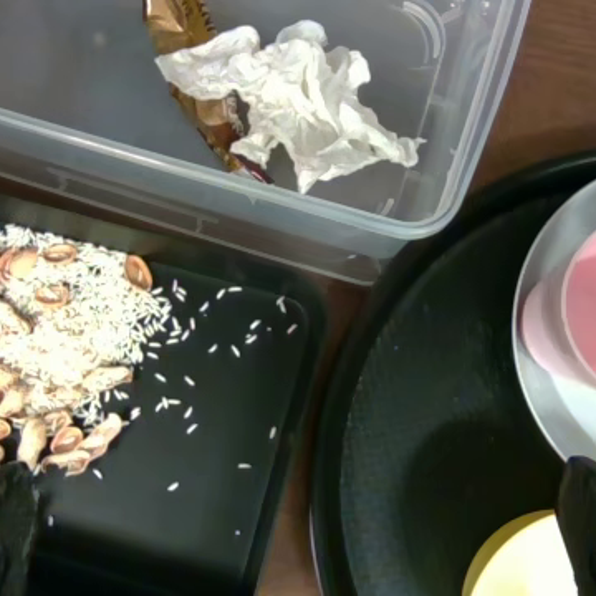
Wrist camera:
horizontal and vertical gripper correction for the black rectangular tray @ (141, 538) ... Left by 8.4 cm, then down by 16.4 cm.
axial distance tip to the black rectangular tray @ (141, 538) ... 12.5 cm.
